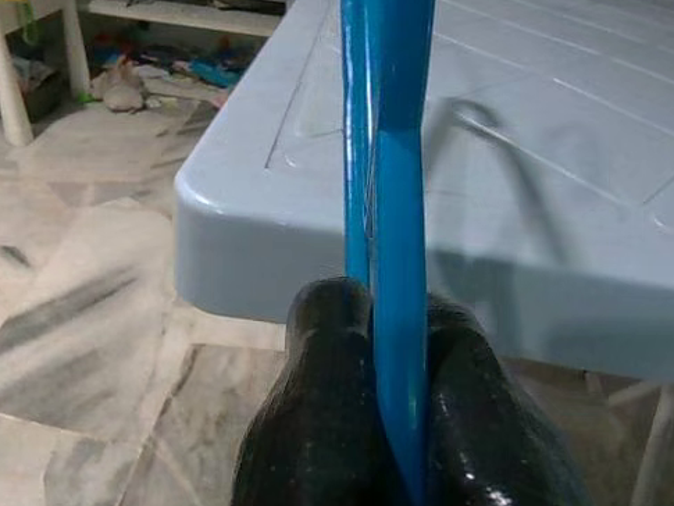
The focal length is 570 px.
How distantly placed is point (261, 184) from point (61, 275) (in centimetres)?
116.6

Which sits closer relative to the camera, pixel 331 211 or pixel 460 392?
pixel 460 392

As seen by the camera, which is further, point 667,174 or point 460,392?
point 667,174

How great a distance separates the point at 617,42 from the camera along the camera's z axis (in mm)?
521

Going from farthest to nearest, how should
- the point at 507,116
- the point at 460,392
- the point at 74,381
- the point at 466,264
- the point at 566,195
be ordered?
the point at 74,381 > the point at 507,116 > the point at 566,195 > the point at 466,264 > the point at 460,392

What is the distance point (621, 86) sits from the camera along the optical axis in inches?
15.56

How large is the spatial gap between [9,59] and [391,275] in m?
1.788

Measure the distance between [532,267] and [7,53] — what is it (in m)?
1.720

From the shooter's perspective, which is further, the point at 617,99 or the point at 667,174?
the point at 617,99

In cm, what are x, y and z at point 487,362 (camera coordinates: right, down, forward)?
(1.7, 1.3, 6.5)

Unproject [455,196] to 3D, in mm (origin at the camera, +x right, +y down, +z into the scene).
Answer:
(44, -21, 213)

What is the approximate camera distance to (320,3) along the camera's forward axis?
0.441 meters

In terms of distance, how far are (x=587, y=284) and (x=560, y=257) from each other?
0.48 inches

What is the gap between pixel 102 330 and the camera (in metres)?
1.106

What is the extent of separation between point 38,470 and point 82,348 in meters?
0.256

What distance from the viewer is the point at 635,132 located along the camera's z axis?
309 millimetres

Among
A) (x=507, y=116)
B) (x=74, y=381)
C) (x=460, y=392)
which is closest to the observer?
(x=460, y=392)

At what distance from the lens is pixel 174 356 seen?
107.1cm

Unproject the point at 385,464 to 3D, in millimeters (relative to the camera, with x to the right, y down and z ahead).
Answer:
(5, 23, 59)

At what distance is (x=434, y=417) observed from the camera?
62 millimetres

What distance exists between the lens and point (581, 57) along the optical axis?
1.484 ft

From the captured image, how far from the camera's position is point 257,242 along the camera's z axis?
18.7 cm

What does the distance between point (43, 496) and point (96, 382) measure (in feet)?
0.710
